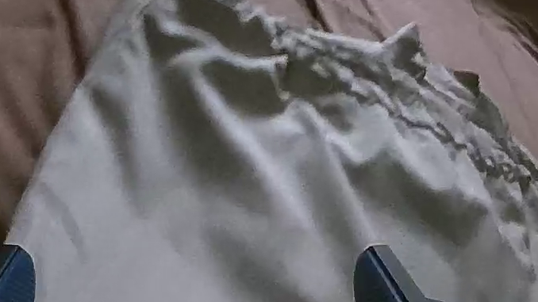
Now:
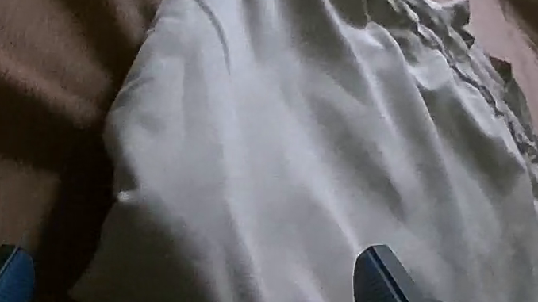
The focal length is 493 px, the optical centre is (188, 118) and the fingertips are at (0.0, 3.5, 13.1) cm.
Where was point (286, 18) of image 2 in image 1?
[175, 148]
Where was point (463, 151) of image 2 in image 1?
[410, 217]
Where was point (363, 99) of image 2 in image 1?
[268, 212]
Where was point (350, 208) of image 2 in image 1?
out of view
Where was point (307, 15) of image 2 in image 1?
[198, 137]
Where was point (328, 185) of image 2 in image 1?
out of view
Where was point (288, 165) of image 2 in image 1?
out of view
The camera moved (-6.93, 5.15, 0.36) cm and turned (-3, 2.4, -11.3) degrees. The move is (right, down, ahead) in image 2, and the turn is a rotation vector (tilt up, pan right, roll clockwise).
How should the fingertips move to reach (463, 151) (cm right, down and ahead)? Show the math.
In image 1: (410, 217)
Lens distortion: too large to triangulate
Depth ≈ 29.2 cm
Right of the camera ≈ 18.4 cm
Down from the camera ≈ 2.2 cm
From the fingertips = (right, down, depth) - fingertips = (18.4, 2.2, 29.2) - (0.0, 3.5, 13.1) = (18.4, -1.3, 16.1) cm
Between the fingers? no
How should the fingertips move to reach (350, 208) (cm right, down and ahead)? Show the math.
In image 1: out of view, so can't triangulate
Depth ≈ 19.9 cm
Right of the camera ≈ 6.9 cm
Down from the camera ≈ 3.8 cm
From the fingertips = (right, down, depth) - fingertips = (6.9, 3.8, 19.9) - (0.0, 3.5, 13.1) = (6.9, 0.3, 6.8) cm
Between the fingers? no
